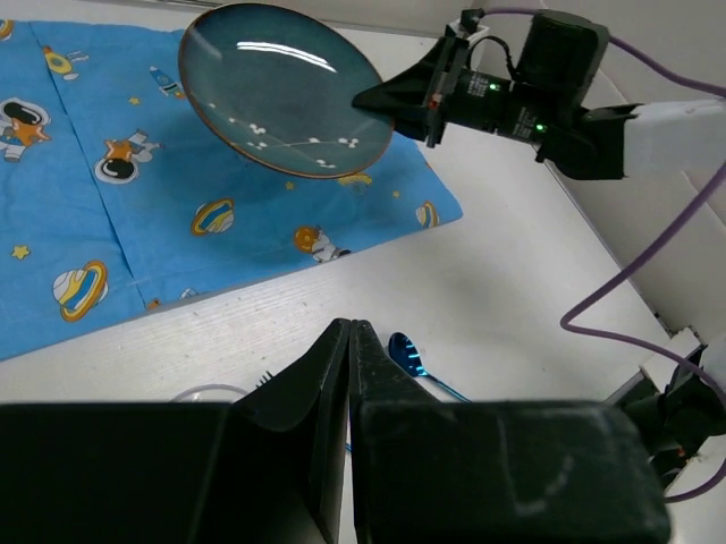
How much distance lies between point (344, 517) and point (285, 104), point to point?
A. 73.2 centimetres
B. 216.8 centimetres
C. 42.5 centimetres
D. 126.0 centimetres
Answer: C
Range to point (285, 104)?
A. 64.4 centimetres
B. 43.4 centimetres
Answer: B
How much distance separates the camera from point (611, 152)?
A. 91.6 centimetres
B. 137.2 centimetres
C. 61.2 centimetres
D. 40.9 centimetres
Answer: D
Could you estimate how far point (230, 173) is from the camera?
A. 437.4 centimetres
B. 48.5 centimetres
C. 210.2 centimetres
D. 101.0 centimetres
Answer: B
